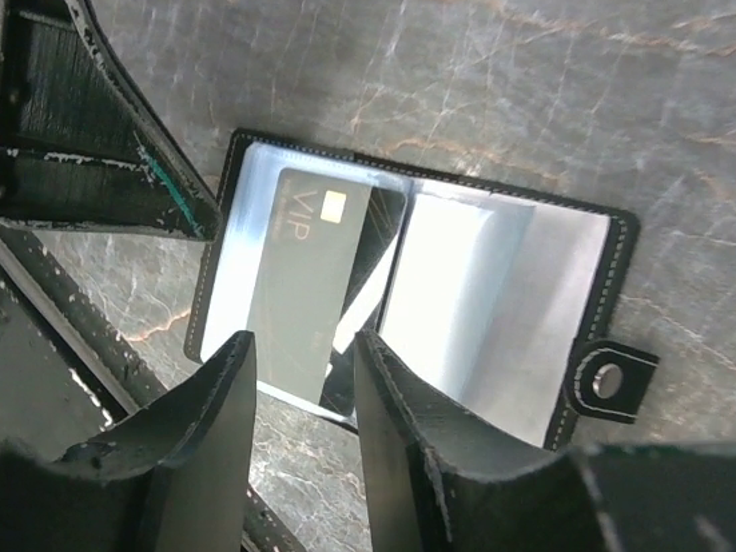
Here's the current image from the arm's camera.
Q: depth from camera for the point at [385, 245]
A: 21.2 centimetres, roughly.
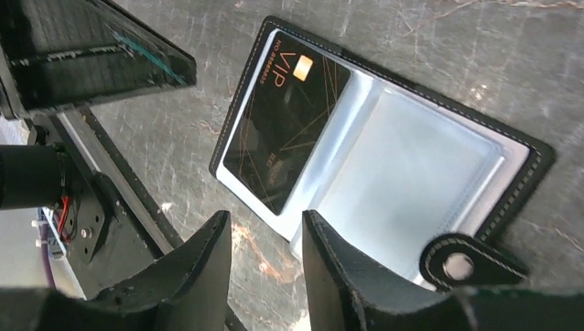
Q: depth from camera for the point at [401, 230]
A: 17.4 centimetres, roughly.
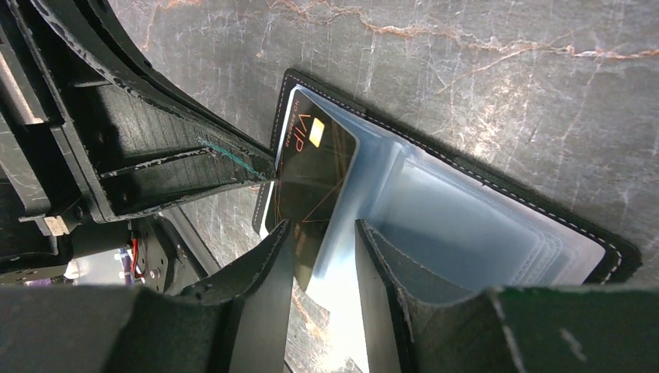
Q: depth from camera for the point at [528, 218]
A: 10.7 centimetres, roughly.
